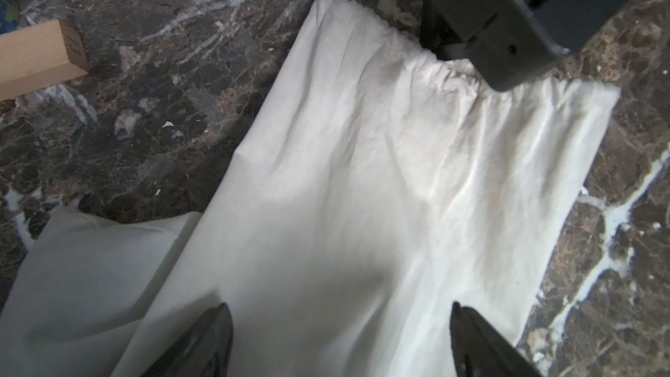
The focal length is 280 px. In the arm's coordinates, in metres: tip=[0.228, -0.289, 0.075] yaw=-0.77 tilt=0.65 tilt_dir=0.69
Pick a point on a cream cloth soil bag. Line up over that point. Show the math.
Cream cloth soil bag: at (393, 202)
Where the gripper would land: (330, 277)
Error right in the picture ≈ 0.025 m
Error up in the picture ≈ 0.036 m
Picture right, in the arm's axes = (cos(yaw), sin(yaw)) = (cos(-0.77), sin(-0.77)) = (0.718, -0.696)
Picture up, in the arm's axes = (-sin(yaw), cos(yaw)) = (0.696, 0.718)
Move = error right × picture right + error up × picture up = 0.025 × (0.718, -0.696) + 0.036 × (0.696, 0.718) = (0.043, 0.008) m
Target = tip + move = (0.228, -0.289) + (0.043, 0.008) = (0.271, -0.281) m
Distance to move = √(0.043² + 0.008²) = 0.044 m
Already lined up (within 0.02 m)? 0.044 ≥ 0.02, so no
